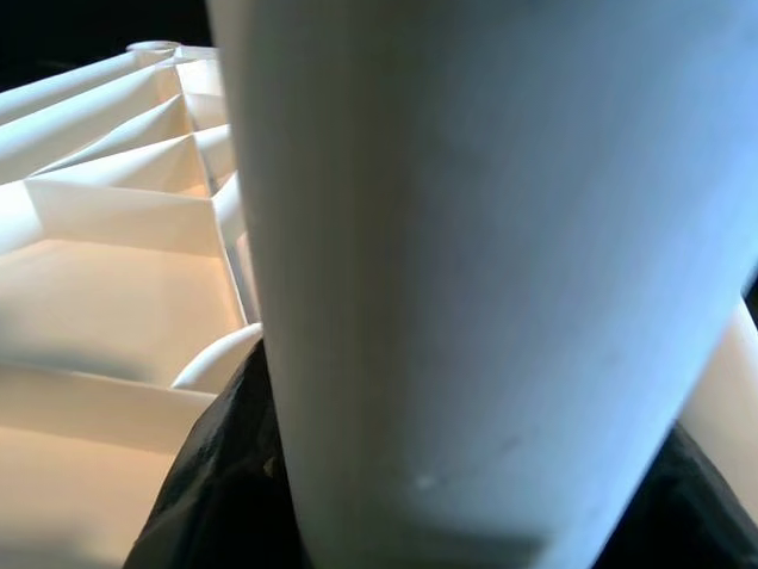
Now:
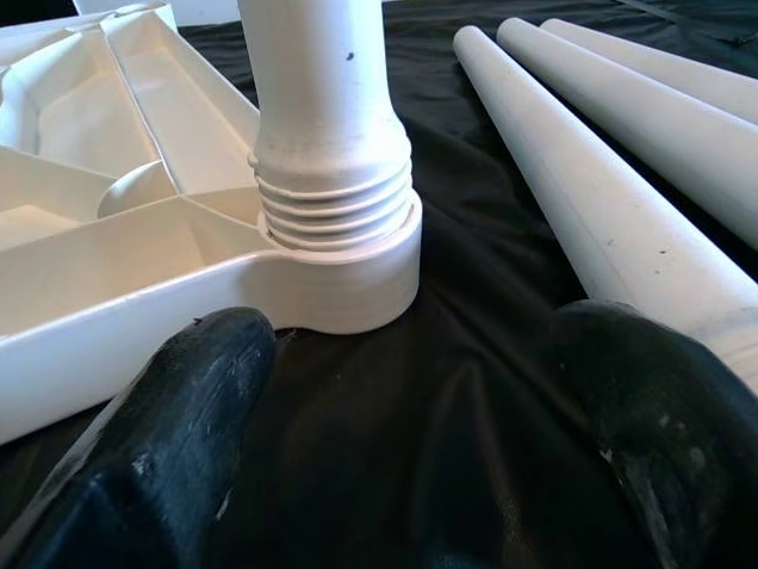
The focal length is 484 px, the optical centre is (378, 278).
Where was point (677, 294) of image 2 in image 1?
out of view
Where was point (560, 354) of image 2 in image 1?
on the gripper
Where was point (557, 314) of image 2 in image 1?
on the gripper
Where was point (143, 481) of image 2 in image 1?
on the gripper
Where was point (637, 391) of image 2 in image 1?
on the gripper
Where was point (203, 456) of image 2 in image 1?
on the gripper
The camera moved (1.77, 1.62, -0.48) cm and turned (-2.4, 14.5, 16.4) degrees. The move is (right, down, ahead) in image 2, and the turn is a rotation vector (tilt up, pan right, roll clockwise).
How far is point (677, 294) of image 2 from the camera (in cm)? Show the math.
In image 1: out of view, so can't triangulate
Depth by eye: about 11.6 cm
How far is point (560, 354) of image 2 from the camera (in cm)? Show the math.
In image 1: it moves with the camera, so can't triangulate
Depth by eye: about 9.7 cm
